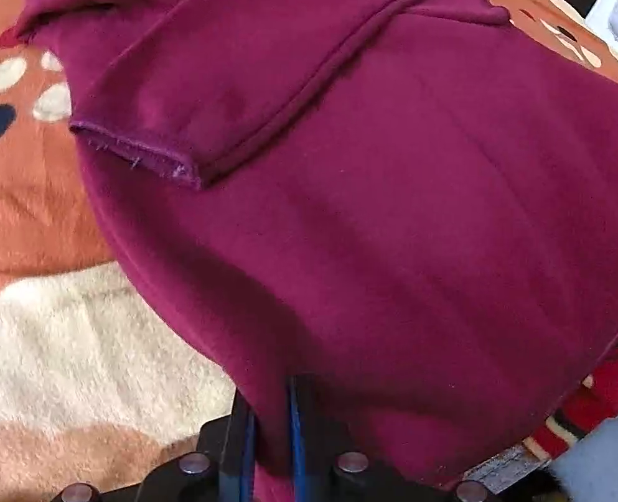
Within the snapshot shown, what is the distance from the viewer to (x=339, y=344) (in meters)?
0.12

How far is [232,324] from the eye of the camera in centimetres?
11.6

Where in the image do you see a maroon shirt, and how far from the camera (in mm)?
[401, 218], 153 mm

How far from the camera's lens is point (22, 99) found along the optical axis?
16.0 cm

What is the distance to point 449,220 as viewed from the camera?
15.3 centimetres

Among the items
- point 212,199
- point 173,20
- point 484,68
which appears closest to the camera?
point 212,199

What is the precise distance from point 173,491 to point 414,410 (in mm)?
85

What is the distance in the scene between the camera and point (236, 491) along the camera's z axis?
2.62 inches

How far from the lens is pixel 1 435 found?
9.6 cm

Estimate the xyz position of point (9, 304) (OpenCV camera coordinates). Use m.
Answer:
(-0.119, 0.019, 0.117)

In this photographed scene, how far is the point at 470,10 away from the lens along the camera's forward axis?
0.23m

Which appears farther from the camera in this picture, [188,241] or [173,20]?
[173,20]

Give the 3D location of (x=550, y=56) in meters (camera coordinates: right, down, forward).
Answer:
(0.204, -0.166, 0.243)

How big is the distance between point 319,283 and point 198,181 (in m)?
0.06

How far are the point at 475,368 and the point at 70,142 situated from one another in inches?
7.91

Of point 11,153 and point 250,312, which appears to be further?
point 11,153

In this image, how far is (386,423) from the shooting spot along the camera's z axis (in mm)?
116

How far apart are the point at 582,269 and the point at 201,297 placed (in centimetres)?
17.6
